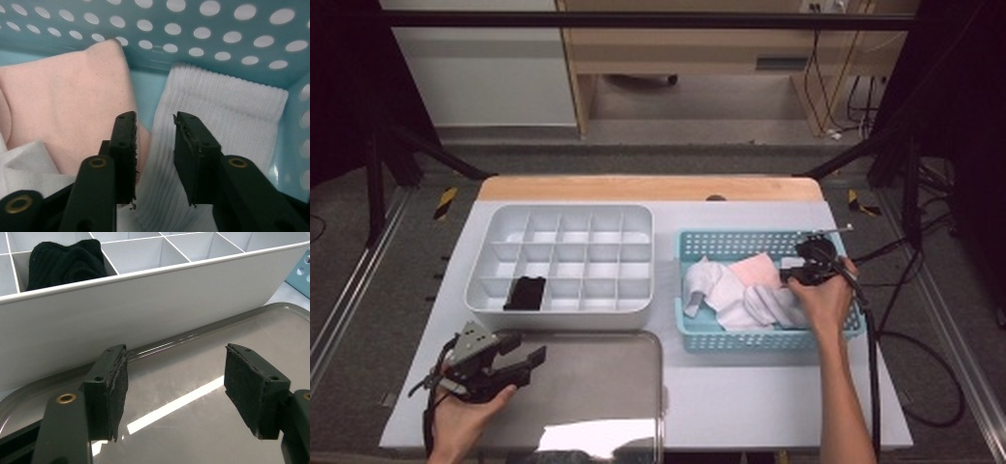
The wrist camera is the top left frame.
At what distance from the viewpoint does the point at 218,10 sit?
0.310 ft

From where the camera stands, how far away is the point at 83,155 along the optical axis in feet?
0.366

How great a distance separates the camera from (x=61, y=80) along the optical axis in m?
0.124

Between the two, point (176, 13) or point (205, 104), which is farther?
point (205, 104)

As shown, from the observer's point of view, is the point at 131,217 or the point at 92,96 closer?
the point at 131,217

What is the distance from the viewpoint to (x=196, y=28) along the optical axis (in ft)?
0.348

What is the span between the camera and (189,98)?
0.420 ft

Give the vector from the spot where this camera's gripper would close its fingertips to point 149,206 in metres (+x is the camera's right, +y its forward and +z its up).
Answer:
(-0.002, -0.015, -0.035)

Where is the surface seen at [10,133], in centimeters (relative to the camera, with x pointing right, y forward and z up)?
(-8.3, 11.4, -1.0)

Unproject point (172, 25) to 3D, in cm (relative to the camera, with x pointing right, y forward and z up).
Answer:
(0.9, 10.7, 4.6)

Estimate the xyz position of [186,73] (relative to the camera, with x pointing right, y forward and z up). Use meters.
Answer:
(0.019, 0.129, 0.026)

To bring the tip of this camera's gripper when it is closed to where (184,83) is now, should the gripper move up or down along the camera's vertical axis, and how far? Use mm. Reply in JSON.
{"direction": "up", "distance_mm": 26}

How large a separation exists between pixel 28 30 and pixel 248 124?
14.9cm

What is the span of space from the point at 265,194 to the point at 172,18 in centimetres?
8.5

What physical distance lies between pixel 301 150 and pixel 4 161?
0.501ft

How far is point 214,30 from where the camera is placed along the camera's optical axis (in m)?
0.105

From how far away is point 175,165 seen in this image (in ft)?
0.316

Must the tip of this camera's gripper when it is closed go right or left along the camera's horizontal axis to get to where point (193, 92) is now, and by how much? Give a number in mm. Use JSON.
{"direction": "right", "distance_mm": 23}

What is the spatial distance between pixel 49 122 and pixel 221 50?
0.346 ft

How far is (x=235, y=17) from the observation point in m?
0.096

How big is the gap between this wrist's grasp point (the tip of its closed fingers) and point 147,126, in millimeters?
18

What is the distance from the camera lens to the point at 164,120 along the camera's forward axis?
0.113 metres

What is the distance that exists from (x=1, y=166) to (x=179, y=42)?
112 mm

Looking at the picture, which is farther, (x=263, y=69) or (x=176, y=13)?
(x=263, y=69)

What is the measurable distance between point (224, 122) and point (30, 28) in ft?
0.440
